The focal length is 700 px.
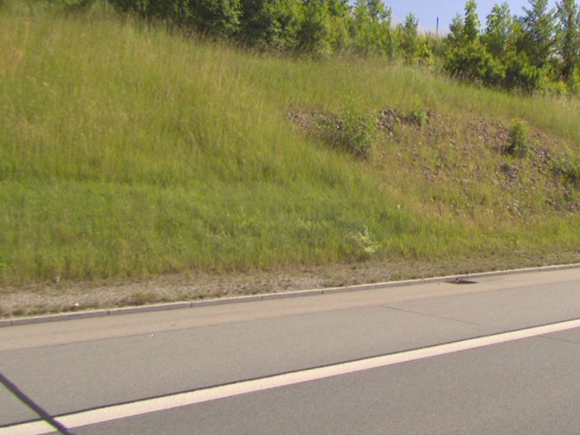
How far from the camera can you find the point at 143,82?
17641 millimetres

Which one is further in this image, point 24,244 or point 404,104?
point 404,104

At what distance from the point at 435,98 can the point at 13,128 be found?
17188 mm

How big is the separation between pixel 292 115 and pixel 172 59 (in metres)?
3.70

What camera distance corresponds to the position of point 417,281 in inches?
480

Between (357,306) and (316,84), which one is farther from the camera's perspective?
(316,84)

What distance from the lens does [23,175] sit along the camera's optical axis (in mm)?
12524

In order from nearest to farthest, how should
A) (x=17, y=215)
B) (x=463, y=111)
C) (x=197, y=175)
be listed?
(x=17, y=215) → (x=197, y=175) → (x=463, y=111)

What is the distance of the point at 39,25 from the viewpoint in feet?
53.7

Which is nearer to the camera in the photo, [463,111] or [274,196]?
[274,196]

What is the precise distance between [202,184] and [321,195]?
2.57m

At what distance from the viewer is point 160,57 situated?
20.0 m

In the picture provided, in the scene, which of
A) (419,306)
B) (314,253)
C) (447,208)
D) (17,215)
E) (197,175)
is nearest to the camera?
(419,306)

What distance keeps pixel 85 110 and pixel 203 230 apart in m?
4.64

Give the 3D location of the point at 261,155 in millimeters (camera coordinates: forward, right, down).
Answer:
(15798, -613, -1324)

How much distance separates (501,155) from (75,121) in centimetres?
1395

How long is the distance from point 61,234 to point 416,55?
71.5 feet

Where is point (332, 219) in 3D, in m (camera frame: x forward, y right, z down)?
(14.26, 0.89, 0.05)

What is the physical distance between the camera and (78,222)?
1170 cm

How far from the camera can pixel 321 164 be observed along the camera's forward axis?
16.5m

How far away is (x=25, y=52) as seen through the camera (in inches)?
631

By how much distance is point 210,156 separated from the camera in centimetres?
1541

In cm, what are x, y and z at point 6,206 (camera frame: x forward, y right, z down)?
(1146, -432, -17)
